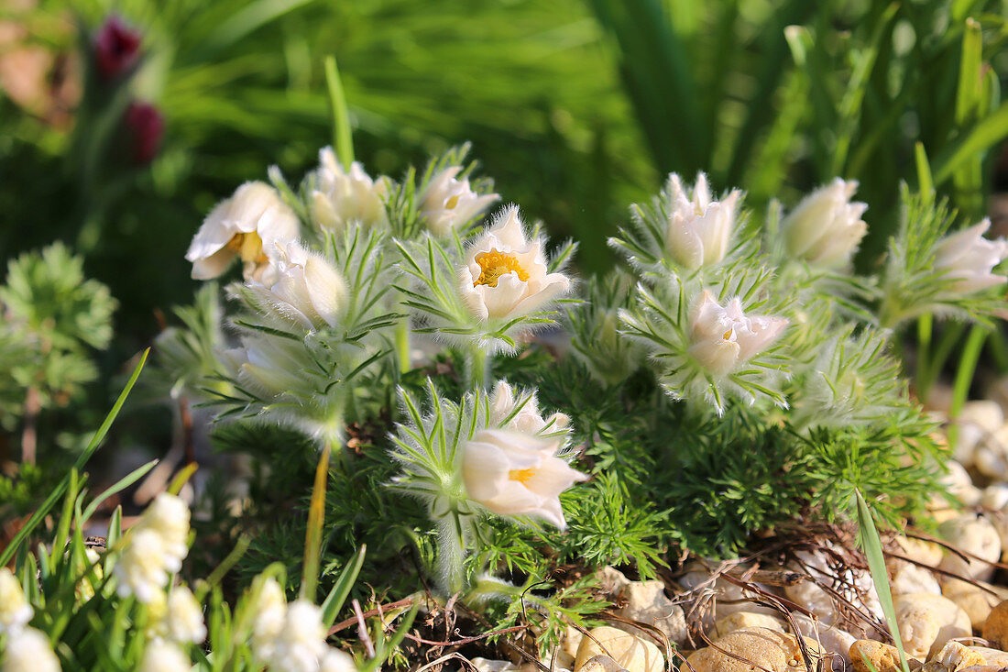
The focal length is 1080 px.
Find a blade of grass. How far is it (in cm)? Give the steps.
Location: (339, 114)
Edges: (330, 56), (348, 170)
Apparent size = sqrt((348 - 330)^2 + (170 - 56)^2) = 115 px
True size ≈ 5.9 cm
Depth = focal length * true size / apparent size = 1080 * 5.9 / 115 = 55.4 cm
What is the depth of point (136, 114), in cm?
68.6
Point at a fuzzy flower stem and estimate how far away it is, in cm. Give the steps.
Location: (315, 524)
Edges: (308, 598), (328, 440)
Apparent size = sqrt((328 - 308)^2 + (598 - 440)^2) = 159 px
True size ≈ 5.3 cm
Depth = focal length * true size / apparent size = 1080 * 5.3 / 159 = 36.0 cm
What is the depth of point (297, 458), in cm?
46.6
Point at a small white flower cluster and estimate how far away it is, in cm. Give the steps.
Location: (153, 549)
Edges: (133, 594), (177, 497)
Apparent size = sqrt((177 - 133)^2 + (594 - 497)^2) = 107 px
True size ≈ 3.1 cm
Depth = focal length * true size / apparent size = 1080 * 3.1 / 107 = 31.3 cm
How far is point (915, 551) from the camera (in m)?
0.507
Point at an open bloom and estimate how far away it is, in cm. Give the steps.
Location: (517, 474)
Edges: (463, 451), (562, 491)
Apparent size = sqrt((562 - 463)^2 + (491 - 451)^2) = 107 px
True size ≈ 3.5 cm
Depth = focal length * true size / apparent size = 1080 * 3.5 / 107 = 35.3 cm
